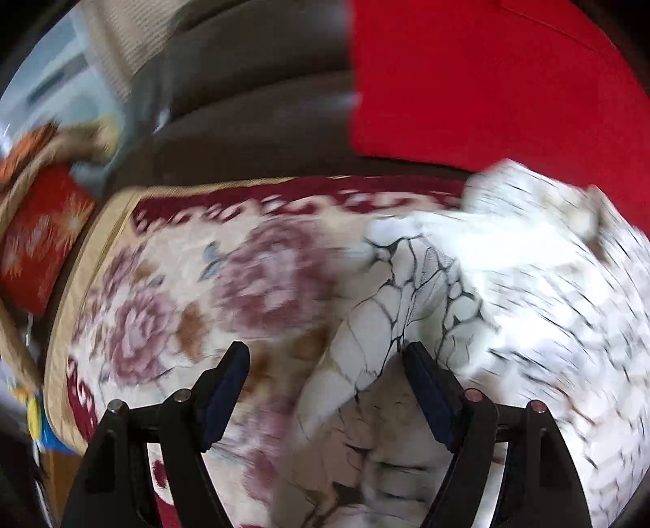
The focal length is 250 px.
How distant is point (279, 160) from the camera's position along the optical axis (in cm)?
34.3

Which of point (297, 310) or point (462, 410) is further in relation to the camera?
point (297, 310)

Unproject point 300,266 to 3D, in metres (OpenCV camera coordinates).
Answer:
(-0.019, -0.010, 0.206)

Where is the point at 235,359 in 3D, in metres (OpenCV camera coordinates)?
(-0.036, 0.033, 0.093)

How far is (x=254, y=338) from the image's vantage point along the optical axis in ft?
0.574

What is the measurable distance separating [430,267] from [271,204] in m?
0.205

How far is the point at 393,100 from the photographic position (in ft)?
0.891

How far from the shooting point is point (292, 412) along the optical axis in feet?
0.458

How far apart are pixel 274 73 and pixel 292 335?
0.451 meters

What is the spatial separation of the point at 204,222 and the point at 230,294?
5.29 inches

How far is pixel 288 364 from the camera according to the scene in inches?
6.27

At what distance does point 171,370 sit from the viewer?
6.51 inches

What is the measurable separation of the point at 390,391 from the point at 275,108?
419mm

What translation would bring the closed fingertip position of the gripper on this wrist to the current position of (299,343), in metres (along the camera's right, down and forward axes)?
(-0.017, 0.010, 0.036)

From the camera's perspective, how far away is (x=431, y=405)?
7.7 centimetres

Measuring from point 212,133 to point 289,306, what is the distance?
1.317ft

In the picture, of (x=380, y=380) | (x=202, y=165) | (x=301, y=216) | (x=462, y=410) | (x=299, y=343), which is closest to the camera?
(x=462, y=410)

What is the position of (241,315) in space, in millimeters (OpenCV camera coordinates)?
(-65, 29, 189)

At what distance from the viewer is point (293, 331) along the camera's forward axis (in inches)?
6.80

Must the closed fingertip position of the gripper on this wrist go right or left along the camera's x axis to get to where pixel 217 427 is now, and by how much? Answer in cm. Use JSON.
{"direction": "left", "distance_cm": 3.6}

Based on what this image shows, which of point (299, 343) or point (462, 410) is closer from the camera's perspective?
point (462, 410)

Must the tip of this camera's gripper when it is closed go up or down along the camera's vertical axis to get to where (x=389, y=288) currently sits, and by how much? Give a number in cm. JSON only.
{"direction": "up", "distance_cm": 3.0}

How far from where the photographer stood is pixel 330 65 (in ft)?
0.973

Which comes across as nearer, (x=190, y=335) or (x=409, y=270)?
(x=409, y=270)

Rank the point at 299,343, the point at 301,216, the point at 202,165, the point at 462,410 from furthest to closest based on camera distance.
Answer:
1. the point at 202,165
2. the point at 301,216
3. the point at 299,343
4. the point at 462,410

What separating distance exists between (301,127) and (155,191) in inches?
11.46

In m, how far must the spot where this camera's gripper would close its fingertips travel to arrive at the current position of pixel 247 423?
0.078
